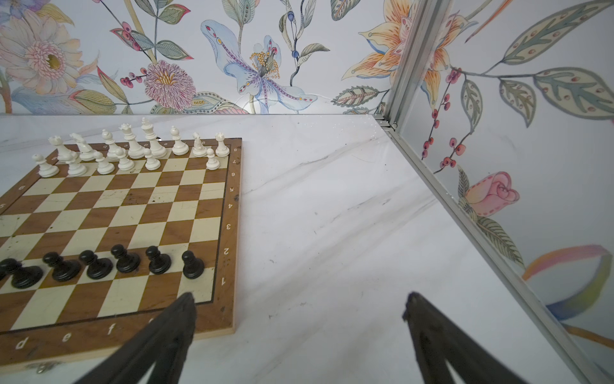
**To put the board at (171, 207) dead centre, is aiming the camera a bit more to the right the correct fix?**
no

**If this photo were printed on thin paper, held up to a light and viewed from the back, on which side would the board at (171, 207) be: left or right?**
right

